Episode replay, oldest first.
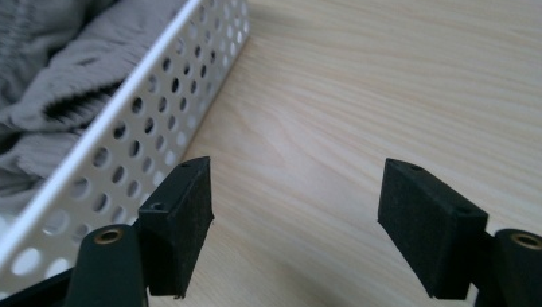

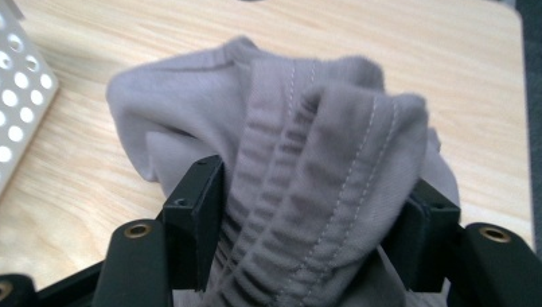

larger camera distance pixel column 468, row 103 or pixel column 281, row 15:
Pixel column 281, row 15.
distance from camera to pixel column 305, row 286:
8.0cm.
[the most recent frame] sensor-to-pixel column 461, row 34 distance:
26.0cm.
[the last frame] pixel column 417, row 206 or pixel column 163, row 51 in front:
Pixel column 417, row 206.
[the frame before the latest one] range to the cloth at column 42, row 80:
15.8cm.
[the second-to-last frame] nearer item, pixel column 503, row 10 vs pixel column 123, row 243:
Pixel column 123, row 243.
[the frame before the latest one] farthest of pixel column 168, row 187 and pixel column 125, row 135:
Pixel column 125, row 135.
